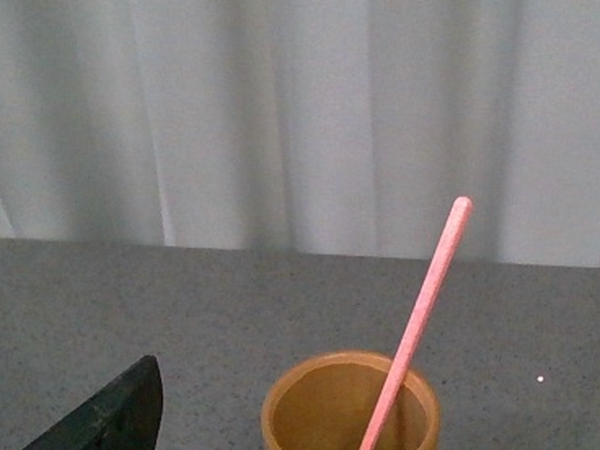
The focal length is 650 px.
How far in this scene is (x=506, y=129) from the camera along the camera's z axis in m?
0.567

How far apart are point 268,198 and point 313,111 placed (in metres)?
0.124

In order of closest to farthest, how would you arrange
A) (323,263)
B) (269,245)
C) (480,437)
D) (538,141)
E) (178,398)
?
(480,437)
(178,398)
(538,141)
(323,263)
(269,245)

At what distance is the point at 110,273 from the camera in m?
0.650

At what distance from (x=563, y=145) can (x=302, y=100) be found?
0.236 meters

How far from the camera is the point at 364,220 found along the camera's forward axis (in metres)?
0.628

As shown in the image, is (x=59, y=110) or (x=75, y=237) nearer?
(x=59, y=110)

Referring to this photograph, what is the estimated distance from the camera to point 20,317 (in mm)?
598

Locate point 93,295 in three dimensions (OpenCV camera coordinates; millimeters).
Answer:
(-189, 66, 618)

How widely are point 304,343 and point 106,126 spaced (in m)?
0.308

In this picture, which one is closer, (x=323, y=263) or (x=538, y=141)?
(x=538, y=141)

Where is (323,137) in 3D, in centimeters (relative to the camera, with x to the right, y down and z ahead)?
(2.2, -7.9, 59.3)

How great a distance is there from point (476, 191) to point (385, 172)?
3.66 inches

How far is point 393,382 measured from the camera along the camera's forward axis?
1.006 ft

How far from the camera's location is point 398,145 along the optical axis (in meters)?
0.581

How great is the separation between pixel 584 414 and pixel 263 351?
0.823ft

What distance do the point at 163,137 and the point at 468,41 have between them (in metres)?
0.289

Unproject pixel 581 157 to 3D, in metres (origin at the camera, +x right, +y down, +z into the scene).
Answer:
(0.251, -0.061, 0.557)

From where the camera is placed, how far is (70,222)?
0.715 m

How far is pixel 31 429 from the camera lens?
1.567 feet

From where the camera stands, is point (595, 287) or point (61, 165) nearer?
point (595, 287)

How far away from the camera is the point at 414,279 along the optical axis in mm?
608

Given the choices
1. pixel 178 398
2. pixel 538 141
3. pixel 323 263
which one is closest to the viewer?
pixel 178 398
